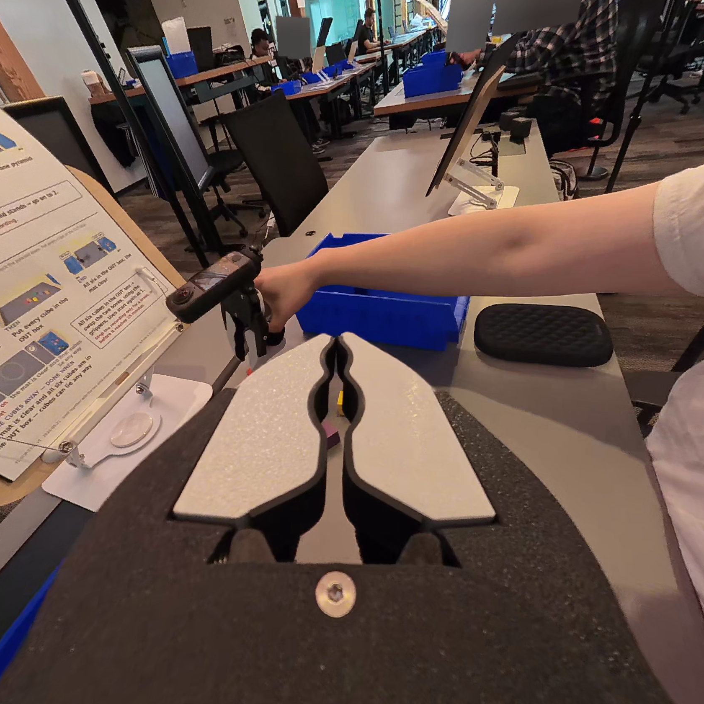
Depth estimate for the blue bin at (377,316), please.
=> 540 millimetres
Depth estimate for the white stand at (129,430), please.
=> 498 millimetres
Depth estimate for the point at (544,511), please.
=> 66 millimetres
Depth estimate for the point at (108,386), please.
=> 377 millimetres
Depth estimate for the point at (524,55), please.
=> 1674 millimetres
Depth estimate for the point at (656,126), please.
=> 3271 millimetres
